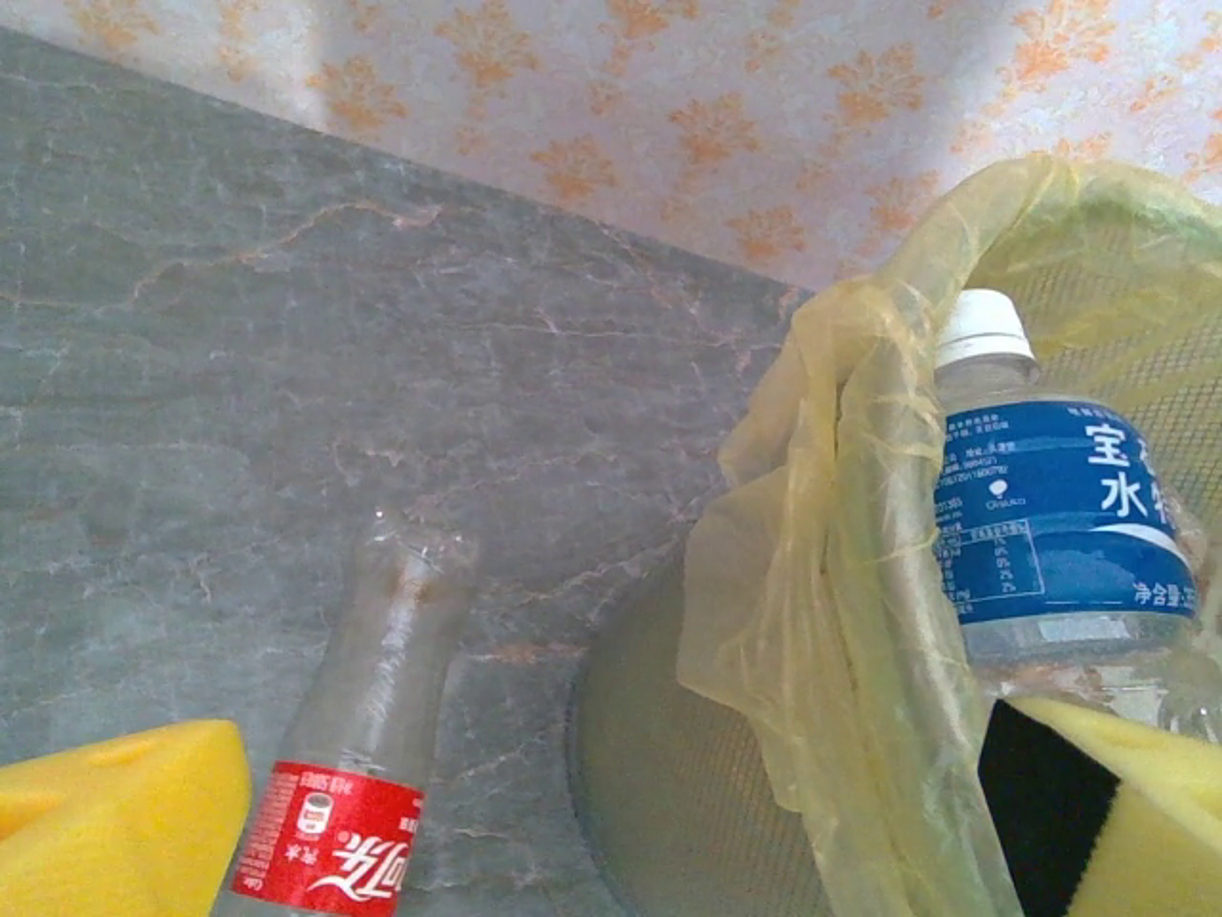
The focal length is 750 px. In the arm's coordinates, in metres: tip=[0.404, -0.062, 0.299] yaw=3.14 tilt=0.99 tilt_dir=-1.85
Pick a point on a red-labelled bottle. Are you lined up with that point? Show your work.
Red-labelled bottle: pixel (325, 849)
Going straight down, the gripper lands at: (391, 817)
Gap right in the image ≈ -0.022 m
Gap up in the image ≈ -0.011 m
Image right, in the arm's axes = (cos(yaw), sin(yaw)) = (cos(3.14), sin(3.14)) = (-1.000, 0.002)
Image up, in the arm's axes = (-sin(yaw), cos(yaw)) = (-0.002, -1.000)
Move = gap right × image right + gap up × image up = -0.022 × (-1.000, 0.002) + (-0.011) × (-0.002, -1.000) = (0.022, 0.011) m
New position = tip + move = (0.404, -0.062) + (0.022, 0.011) = (0.426, -0.051) m
Distance to move = √(0.022² + 0.011²) = 0.025 m
Lined up (within 0.02 m)? 0.025 ≥ 0.02, so no
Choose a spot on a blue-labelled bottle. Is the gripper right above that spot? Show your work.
Blue-labelled bottle: pixel (1066, 572)
Going straight down, the gripper lands at: (391, 817)
Gap right in the image ≈ 0.101 m
Gap up in the image ≈ 0.035 m
Image right, in the arm's axes = (cos(yaw), sin(yaw)) = (cos(3.14), sin(3.14)) = (-1.000, 0.002)
Image up, in the arm's axes = (-sin(yaw), cos(yaw)) = (-0.002, -1.000)
Move = gap right × image right + gap up × image up = 0.101 × (-1.000, 0.002) + 0.035 × (-0.002, -1.000) = (-0.101, -0.035) m
New position = tip + move = (0.404, -0.062) + (-0.101, -0.035) = (0.303, -0.097) m
Distance to move = √((-0.101)² + (-0.035)²) = 0.107 m
Lined up (within 0.02 m)? 0.107 ≥ 0.02, so no
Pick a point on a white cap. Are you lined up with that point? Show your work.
White cap: pixel (986, 325)
Going straight down, the gripper lands at: (391, 817)
Gap right in the image ≈ 0.110 m
Gap up in the image ≈ 0.105 m
Image right, in the arm's axes = (cos(yaw), sin(yaw)) = (cos(3.14), sin(3.14)) = (-1.000, 0.002)
Image up, in the arm's axes = (-sin(yaw), cos(yaw)) = (-0.002, -1.000)
Move = gap right × image right + gap up × image up = 0.110 × (-1.000, 0.002) + 0.105 × (-0.002, -1.000) = (-0.110, -0.105) m
New position = tip + move = (0.404, -0.062) + (-0.110, -0.105) = (0.294, -0.167) m
Distance to move = √((-0.110)² + (-0.105)²) = 0.152 m
Lined up (within 0.02 m)? 0.152 ≥ 0.02, so no
